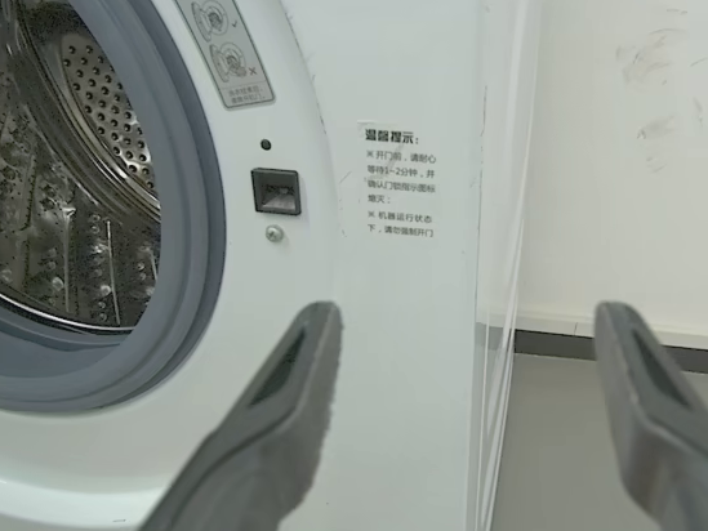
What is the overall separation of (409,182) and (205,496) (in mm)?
208

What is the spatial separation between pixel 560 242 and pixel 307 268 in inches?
26.39

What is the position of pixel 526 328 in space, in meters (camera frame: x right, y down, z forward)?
(0.275, 0.099, 0.983)

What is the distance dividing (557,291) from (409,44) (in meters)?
0.772

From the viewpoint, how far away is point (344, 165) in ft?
0.902

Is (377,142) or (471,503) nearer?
(377,142)

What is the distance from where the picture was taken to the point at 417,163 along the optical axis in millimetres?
265

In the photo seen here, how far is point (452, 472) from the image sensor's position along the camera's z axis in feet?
1.112

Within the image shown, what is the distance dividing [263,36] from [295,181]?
6.4 centimetres

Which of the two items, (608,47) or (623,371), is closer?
(623,371)

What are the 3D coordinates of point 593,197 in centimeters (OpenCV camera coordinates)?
(34.0, -9.8, 86.4)

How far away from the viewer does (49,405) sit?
43.8 cm

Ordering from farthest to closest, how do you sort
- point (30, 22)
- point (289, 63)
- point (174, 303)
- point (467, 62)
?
point (30, 22)
point (174, 303)
point (289, 63)
point (467, 62)

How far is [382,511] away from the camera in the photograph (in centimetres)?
36.8

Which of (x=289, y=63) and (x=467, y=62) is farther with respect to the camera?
(x=289, y=63)

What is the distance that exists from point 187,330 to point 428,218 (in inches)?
6.68

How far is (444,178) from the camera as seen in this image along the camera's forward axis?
0.865 feet

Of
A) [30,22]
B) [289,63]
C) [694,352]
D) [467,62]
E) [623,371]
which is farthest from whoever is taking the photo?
[694,352]

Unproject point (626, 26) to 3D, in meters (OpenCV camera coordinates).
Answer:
(0.339, -0.302, 0.755)

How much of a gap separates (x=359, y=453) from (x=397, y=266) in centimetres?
12.1

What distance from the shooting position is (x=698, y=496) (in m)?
0.069

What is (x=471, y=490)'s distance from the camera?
0.364 metres

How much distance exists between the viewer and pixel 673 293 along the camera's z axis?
0.879 m
